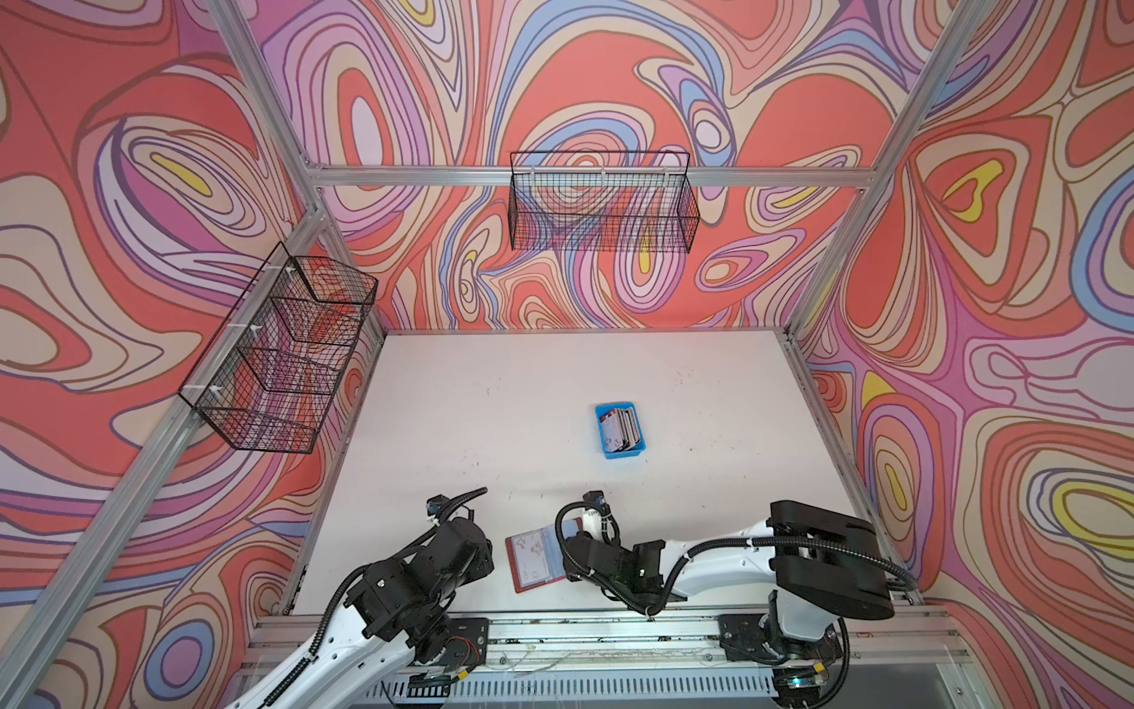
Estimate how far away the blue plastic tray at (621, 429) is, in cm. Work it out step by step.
True size ~ 13.5 cm
Edge pixels: (616, 401), (626, 457)
Size in the image = sqrt((626 - 616)**2 + (457 - 401)**2) = 57 px
Focal length ~ 430 px
Distance from the camera = focal length * true size / size in the image = 430 * 13.5 / 57 = 101.8 cm
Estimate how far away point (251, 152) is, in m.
0.783
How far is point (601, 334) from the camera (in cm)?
127.6
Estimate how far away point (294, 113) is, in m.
0.839
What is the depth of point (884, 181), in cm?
92.5
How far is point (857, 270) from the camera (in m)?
1.040
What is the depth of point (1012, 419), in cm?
65.4
